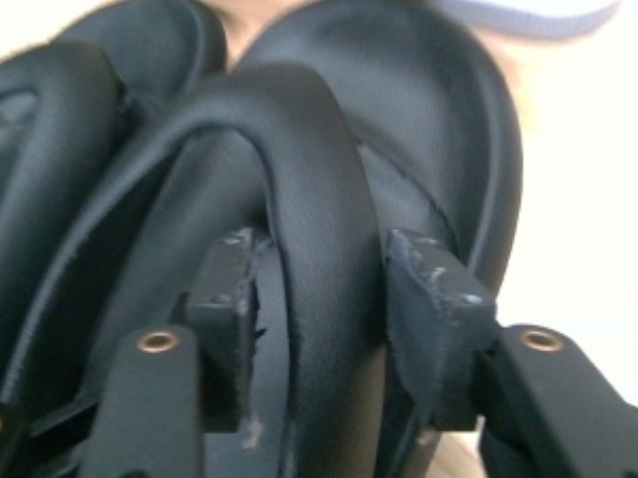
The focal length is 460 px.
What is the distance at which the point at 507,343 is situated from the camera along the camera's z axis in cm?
7.1

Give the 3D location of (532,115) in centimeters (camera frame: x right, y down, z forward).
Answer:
(7.1, -4.1, 16.0)

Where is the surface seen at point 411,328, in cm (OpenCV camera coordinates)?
(1.6, 1.6, 8.4)

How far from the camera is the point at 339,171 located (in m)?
0.10

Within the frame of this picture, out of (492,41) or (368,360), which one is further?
(492,41)

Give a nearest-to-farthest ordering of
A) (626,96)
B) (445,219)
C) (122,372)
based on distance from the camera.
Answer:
(122,372) → (445,219) → (626,96)

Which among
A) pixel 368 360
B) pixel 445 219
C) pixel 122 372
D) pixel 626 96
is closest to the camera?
pixel 122 372

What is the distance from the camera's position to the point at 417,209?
0.459 ft

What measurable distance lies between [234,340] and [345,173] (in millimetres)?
43

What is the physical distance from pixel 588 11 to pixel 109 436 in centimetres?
18.1

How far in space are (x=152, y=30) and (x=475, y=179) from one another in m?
0.15

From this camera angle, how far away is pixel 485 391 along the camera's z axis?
2.83 inches

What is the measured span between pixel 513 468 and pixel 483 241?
83 millimetres

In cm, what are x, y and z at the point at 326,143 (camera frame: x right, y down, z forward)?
(0.1, -2.0, 9.7)

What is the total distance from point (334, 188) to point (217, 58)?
4.74 inches

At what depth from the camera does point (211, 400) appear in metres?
0.07

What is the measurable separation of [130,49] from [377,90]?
11.1 centimetres

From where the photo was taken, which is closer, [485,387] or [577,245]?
[485,387]

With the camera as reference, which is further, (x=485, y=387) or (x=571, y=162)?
(x=571, y=162)

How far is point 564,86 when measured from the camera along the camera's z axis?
0.16 metres

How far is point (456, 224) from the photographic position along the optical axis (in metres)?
0.14

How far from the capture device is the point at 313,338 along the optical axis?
0.09 metres

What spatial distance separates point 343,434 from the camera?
8.7 centimetres
